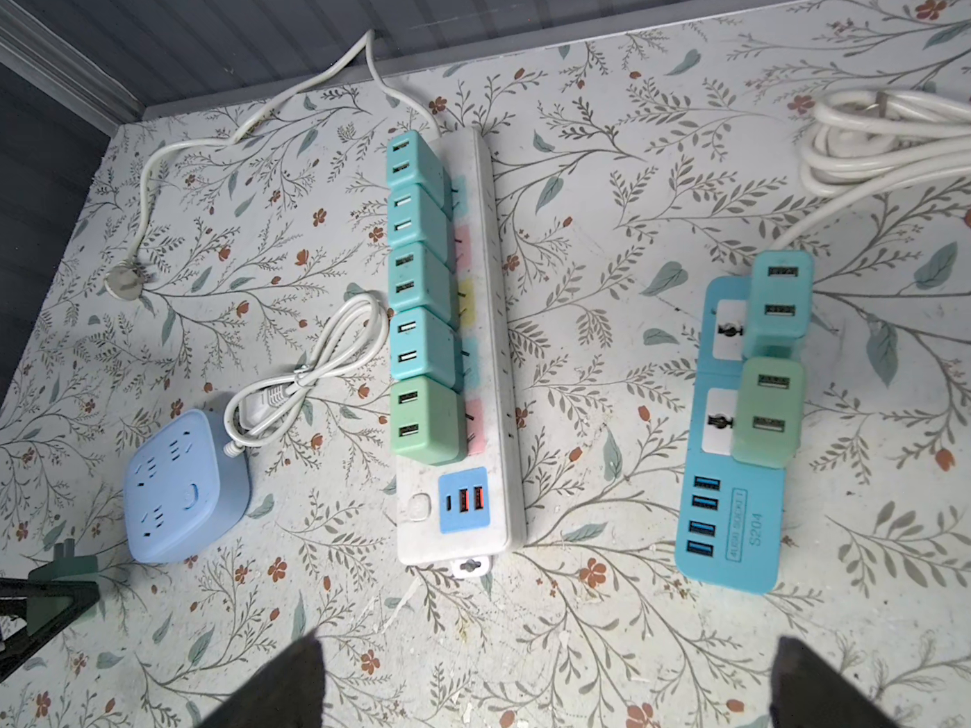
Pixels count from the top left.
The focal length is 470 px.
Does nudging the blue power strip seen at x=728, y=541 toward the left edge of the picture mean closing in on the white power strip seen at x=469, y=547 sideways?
Yes
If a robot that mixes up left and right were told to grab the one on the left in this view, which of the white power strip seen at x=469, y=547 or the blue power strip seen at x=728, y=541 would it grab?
The blue power strip
